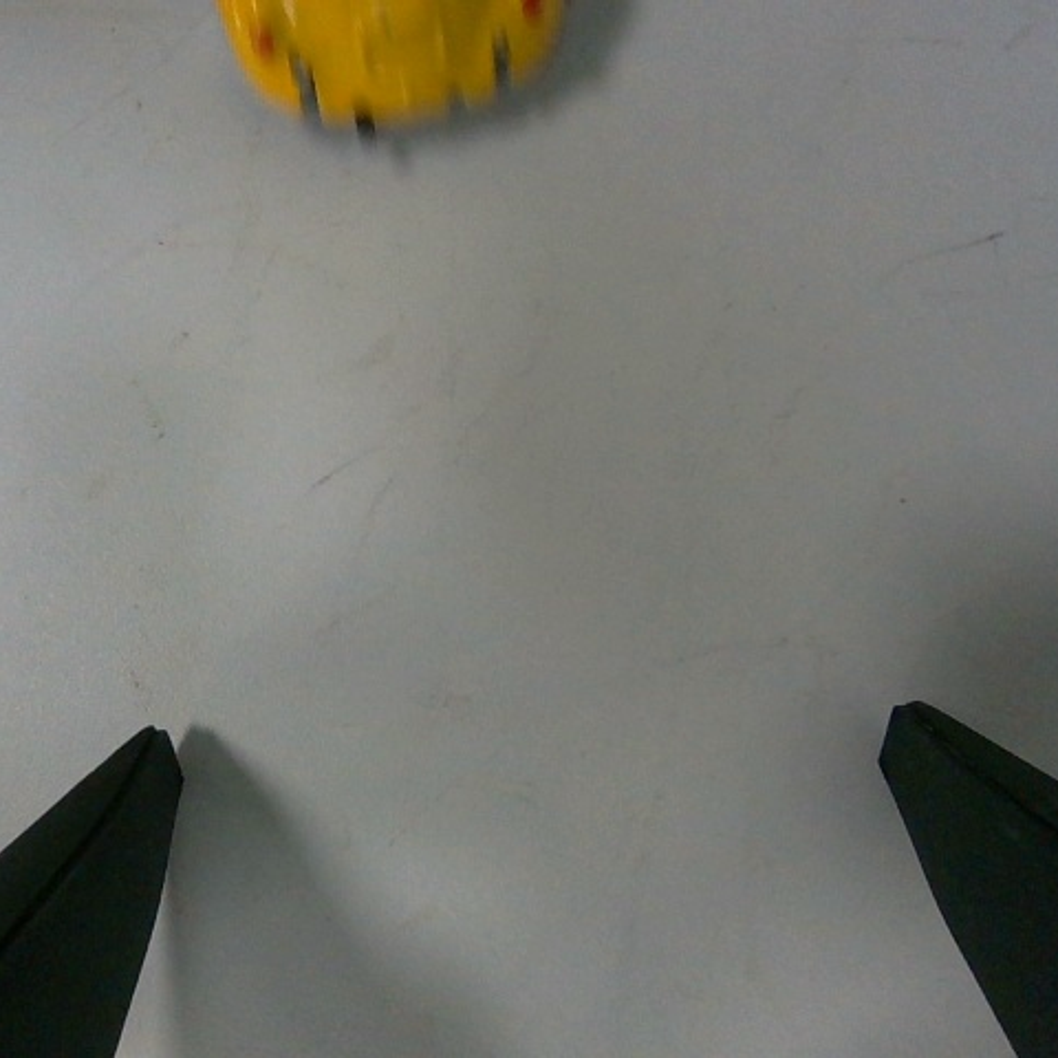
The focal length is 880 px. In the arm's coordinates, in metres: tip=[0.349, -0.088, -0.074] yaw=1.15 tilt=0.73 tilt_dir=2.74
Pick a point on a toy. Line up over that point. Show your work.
Toy: pixel (389, 54)
Where the gripper would land: (486, 735)
Error right in the image ≈ -0.014 m
Error up in the image ≈ 0.082 m
Image right, in the arm's axes = (cos(yaw), sin(yaw)) = (cos(1.15), sin(1.15)) = (0.408, 0.913)
Image up, in the arm's axes = (-sin(yaw), cos(yaw)) = (-0.913, 0.408)
Move = error right * image right + error up * image up = -0.014 * (0.408, 0.913) + 0.082 * (-0.913, 0.408) = (-0.081, 0.021) m
New position = tip + move = (0.349, -0.088) + (-0.081, 0.021) = (0.268, -0.067) m
Distance to move = sqrt((-0.081)^2 + 0.021^2) = 0.084 m
Lined up before the move (within 0.02 m)? 0.084 >= 0.02, so no
